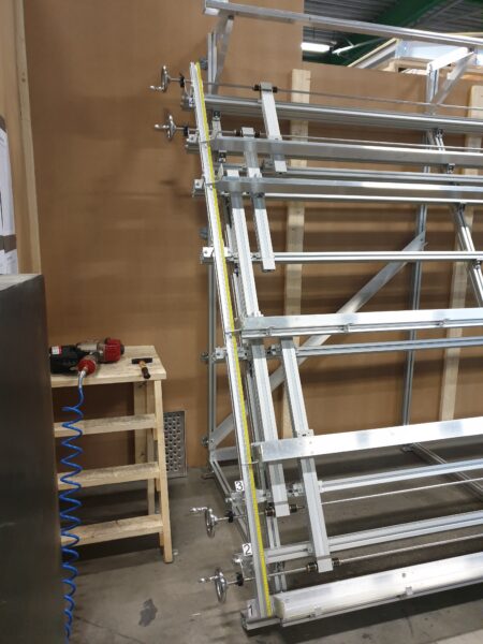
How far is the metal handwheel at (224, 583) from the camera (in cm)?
194.9
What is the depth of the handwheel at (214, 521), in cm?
203.5
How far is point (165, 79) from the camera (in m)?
2.319
